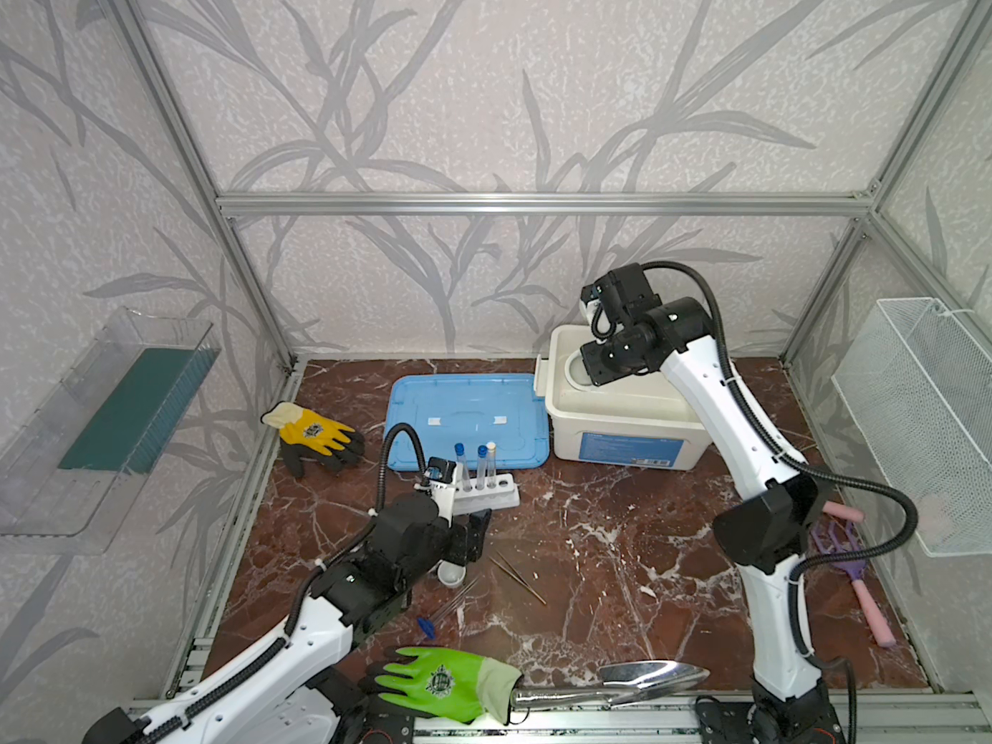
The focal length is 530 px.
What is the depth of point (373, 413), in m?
1.141
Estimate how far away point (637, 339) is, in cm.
62.8
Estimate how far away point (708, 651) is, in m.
0.840
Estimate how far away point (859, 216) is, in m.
0.985
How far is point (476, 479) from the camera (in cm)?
95.4
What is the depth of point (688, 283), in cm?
115.1
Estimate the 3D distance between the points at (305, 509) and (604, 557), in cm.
56.2
